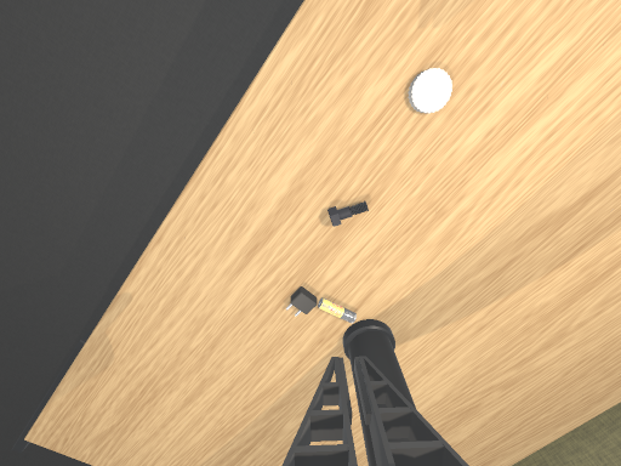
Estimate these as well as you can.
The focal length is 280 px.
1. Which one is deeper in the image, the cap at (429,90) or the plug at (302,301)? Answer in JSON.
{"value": "plug"}
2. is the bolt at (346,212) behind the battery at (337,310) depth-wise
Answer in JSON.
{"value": false}
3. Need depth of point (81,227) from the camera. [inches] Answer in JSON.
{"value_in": 44.8}
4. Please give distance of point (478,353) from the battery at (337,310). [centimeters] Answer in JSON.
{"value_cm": 29.0}
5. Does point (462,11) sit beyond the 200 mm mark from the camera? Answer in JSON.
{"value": true}
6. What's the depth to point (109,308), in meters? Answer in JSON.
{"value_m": 0.463}
